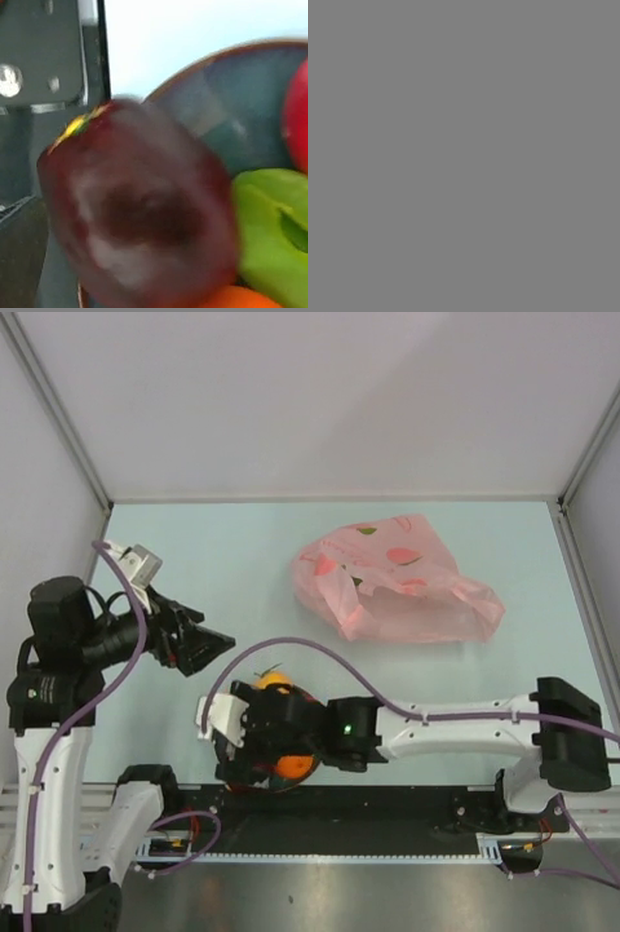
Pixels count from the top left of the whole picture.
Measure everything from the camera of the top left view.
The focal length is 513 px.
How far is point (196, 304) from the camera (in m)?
0.196
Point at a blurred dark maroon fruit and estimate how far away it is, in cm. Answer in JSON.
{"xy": [141, 205], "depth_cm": 17.6}
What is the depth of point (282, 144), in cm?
25.3
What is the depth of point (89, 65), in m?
0.264
